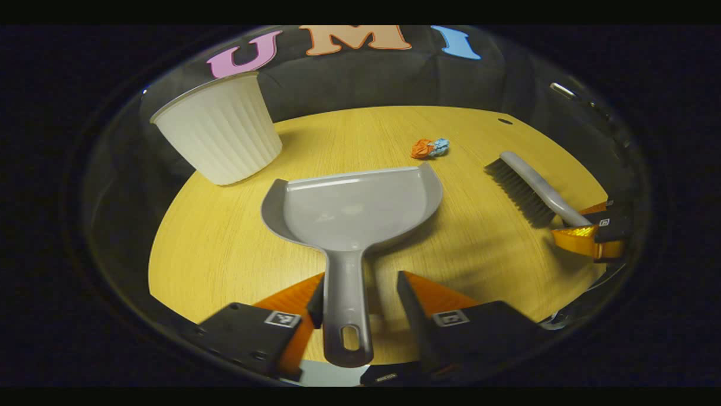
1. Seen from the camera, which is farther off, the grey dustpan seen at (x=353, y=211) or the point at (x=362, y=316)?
The grey dustpan seen at (x=353, y=211)
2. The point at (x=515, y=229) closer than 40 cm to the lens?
Yes
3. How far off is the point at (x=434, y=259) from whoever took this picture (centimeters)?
16.2 cm
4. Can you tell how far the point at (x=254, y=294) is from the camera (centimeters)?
15.2 cm
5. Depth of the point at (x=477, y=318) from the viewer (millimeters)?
58 mm
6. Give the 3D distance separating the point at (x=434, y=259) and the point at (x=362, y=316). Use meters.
0.099 m
